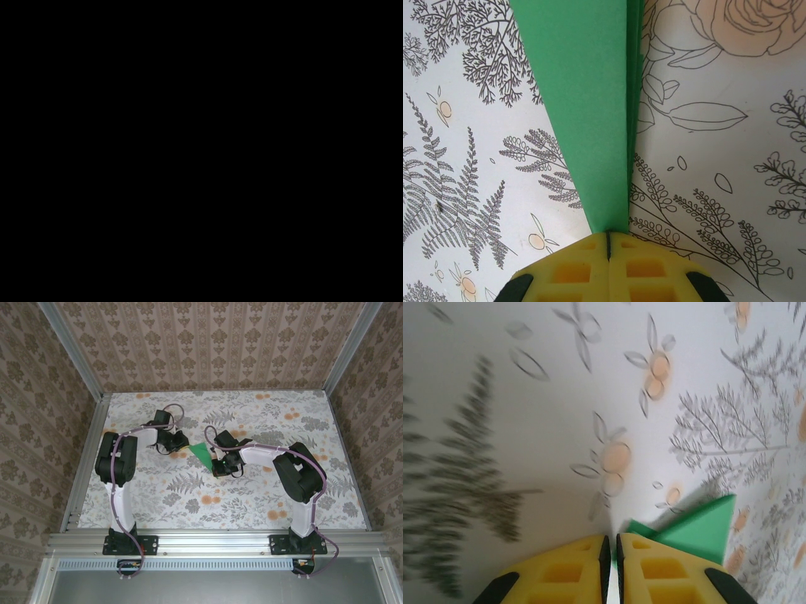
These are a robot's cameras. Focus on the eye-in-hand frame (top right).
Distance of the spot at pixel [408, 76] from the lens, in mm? About 117 mm.
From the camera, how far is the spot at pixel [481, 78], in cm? About 10.0 cm.
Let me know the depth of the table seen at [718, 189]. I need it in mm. About 74 mm.
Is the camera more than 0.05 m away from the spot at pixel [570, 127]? Yes.
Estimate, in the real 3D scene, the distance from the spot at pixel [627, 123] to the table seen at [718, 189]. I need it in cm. About 3.4 cm.
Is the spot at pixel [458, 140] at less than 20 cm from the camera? Yes.
